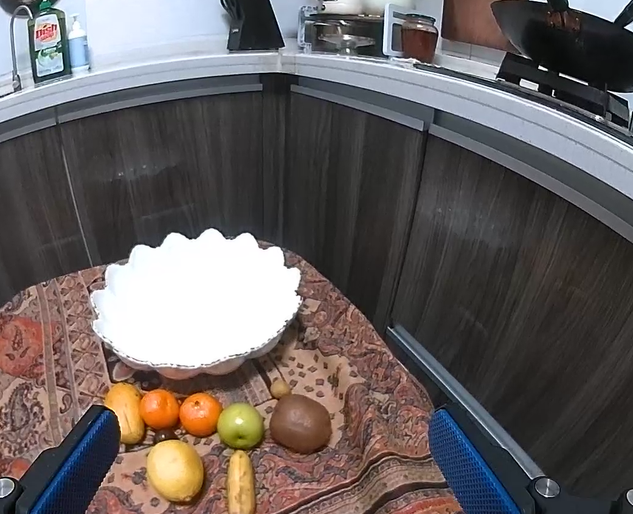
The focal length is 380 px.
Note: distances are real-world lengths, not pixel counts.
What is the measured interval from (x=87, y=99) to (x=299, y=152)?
416mm

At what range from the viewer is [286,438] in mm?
340

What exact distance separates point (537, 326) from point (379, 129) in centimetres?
33.9

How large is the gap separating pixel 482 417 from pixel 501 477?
18.74 inches

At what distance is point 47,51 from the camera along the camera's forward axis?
715mm

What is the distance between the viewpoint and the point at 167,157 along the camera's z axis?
66.6 cm

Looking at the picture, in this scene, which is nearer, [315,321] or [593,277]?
[593,277]

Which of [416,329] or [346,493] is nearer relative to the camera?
[346,493]

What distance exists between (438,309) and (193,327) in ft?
1.143

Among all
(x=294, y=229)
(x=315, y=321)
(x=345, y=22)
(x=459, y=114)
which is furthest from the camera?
(x=345, y=22)

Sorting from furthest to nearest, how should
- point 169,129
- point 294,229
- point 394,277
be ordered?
point 294,229 → point 169,129 → point 394,277

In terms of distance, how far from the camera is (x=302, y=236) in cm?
80.9

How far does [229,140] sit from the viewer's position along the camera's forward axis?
2.366ft

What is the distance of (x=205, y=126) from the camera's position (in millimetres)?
678

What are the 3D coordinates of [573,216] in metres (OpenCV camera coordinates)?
(0.257, -0.047, 0.309)

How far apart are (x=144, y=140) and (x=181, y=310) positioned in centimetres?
33.9

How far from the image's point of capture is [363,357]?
47.0cm

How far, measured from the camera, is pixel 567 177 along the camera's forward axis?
304mm

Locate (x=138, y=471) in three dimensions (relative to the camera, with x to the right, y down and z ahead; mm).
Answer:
(-180, 219, 307)

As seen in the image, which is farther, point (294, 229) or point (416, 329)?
point (294, 229)

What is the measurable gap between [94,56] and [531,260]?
1.200 metres

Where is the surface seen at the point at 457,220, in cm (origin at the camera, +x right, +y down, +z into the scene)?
(17.9, -4.9, 45.1)

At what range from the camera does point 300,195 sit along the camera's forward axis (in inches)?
30.40
